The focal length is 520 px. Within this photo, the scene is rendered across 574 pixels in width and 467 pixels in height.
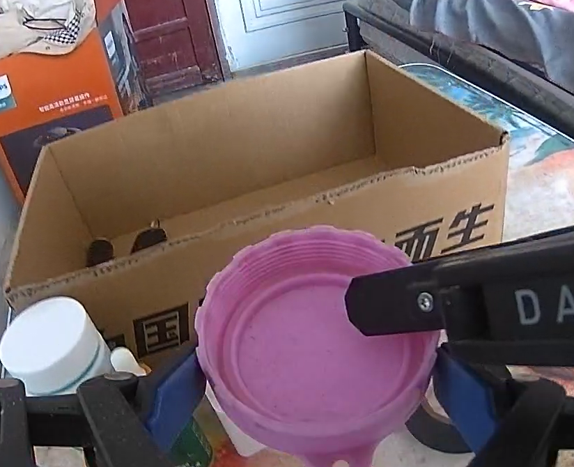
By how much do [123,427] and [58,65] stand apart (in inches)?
55.23

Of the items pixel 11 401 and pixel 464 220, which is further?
pixel 464 220

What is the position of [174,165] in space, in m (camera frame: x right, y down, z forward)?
(-0.106, -0.063, 0.477)

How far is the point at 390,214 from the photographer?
0.300 metres

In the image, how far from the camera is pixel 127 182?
47.2 centimetres

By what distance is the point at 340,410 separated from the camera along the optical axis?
0.138m

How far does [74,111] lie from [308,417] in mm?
1412

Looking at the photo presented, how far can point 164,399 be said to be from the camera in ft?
0.368

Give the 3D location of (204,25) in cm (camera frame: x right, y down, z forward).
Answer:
(-35.5, -87.1, 205.1)

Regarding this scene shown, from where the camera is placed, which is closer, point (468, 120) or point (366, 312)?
point (366, 312)

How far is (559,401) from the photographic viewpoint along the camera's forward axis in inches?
3.33

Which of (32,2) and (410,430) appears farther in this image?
(32,2)

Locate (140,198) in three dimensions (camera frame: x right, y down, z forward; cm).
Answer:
(-14.0, -3.3, 48.3)

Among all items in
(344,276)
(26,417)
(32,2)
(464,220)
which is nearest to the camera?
(26,417)

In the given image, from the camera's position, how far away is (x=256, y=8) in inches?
81.20

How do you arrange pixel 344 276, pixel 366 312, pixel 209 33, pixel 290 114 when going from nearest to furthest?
pixel 366 312 < pixel 344 276 < pixel 290 114 < pixel 209 33

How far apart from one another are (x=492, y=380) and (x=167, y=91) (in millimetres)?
2230

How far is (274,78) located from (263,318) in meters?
0.346

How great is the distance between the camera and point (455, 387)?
0.386 ft

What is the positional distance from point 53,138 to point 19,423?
148.4 centimetres

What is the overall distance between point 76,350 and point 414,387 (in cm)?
16.7

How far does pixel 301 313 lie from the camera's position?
0.159m

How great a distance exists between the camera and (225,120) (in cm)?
47.0
